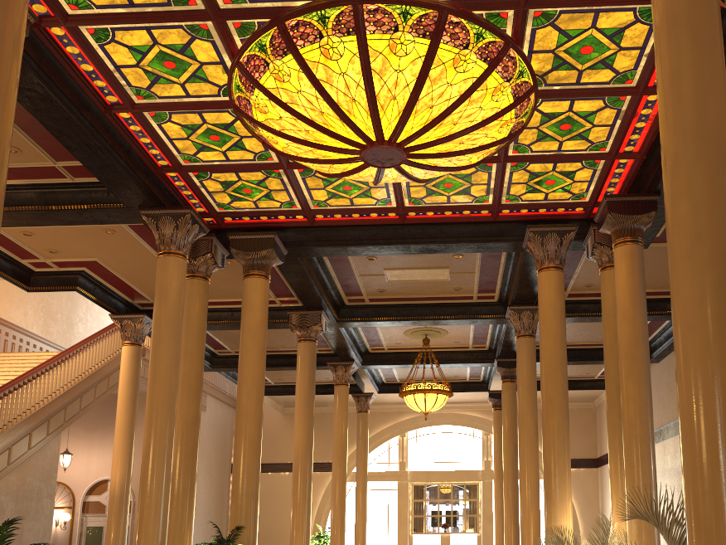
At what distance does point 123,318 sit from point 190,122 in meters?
6.52

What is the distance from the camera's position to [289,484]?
979 inches

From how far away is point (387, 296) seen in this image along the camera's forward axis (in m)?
13.3

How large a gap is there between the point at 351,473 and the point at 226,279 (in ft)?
45.0

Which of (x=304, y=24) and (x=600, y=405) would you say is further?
(x=600, y=405)

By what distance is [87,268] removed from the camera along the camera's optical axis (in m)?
12.2

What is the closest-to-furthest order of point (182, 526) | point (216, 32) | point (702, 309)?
point (702, 309), point (216, 32), point (182, 526)

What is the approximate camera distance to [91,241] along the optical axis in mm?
11166

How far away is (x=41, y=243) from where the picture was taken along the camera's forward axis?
11.3 m

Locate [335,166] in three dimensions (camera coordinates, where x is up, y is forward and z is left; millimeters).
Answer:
(1066, 7723, 283)

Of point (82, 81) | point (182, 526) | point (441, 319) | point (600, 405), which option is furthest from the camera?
point (600, 405)

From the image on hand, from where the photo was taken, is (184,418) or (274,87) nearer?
(274,87)

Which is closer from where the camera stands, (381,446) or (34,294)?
(34,294)

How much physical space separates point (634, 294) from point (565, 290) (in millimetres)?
4583

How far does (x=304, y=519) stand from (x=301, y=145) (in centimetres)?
707

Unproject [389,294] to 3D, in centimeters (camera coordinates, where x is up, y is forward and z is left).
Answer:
(-40, 1318, -49)

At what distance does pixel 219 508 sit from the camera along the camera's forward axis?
23805mm

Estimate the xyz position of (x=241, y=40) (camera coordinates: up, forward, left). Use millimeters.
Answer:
(1963, 6727, 1050)

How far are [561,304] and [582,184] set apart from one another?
4.93 feet

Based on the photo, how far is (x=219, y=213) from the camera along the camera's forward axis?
10029 mm

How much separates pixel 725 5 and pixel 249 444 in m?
6.85

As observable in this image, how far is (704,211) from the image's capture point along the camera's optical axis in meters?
3.53

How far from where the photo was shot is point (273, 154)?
337 inches
